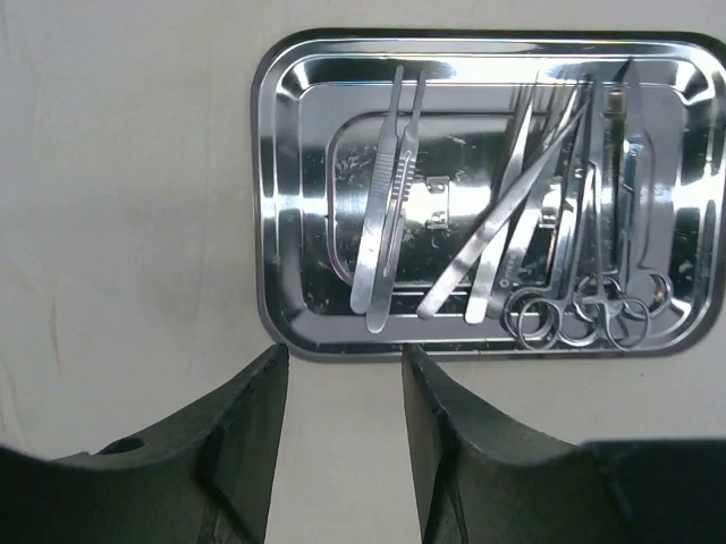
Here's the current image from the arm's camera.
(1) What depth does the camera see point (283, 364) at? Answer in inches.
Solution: That's 5.2 inches.
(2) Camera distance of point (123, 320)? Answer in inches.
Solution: It's 9.3 inches away.
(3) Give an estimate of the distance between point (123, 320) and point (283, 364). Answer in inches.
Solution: Roughly 5.9 inches in a straight line.
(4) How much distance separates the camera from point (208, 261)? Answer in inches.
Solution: It's roughly 9.2 inches from the lens.
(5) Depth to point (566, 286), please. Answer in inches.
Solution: The depth is 9.3 inches.
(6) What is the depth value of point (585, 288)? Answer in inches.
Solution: Roughly 9.4 inches.
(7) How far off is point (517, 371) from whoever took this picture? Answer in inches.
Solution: About 9.6 inches from the camera.
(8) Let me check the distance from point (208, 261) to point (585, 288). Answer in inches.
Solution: Looks like 8.0 inches.
